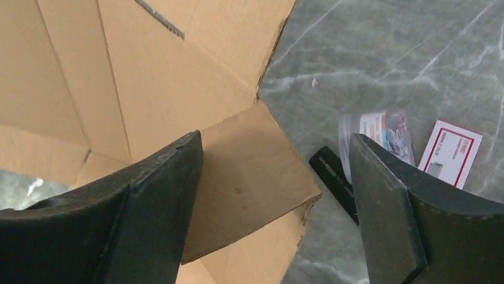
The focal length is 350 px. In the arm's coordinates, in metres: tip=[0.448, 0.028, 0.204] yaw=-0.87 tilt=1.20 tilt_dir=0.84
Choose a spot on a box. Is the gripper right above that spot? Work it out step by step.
Box: pixel (109, 43)
Spot straight below the gripper: (277, 142)
Offset right in the picture: about -0.176 m
Offset up in the picture: about 0.104 m
Picture right, in the arm's axes = (cos(yaw), sin(yaw)) = (cos(-0.87), sin(-0.87)) = (0.645, -0.764)
Picture up, in the arm's axes = (-sin(yaw), cos(yaw)) = (0.764, 0.645)
Move = offset right * picture right + offset up * picture up = -0.176 * (0.645, -0.764) + 0.104 * (0.764, 0.645) = (-0.034, 0.202) m
Target = tip + move = (0.448, 0.028) + (-0.034, 0.202) = (0.414, 0.230) m
Distance to move = sqrt((-0.034)^2 + 0.202^2) = 0.205 m
Lined up (within 0.02 m)? 0.205 >= 0.02, so no
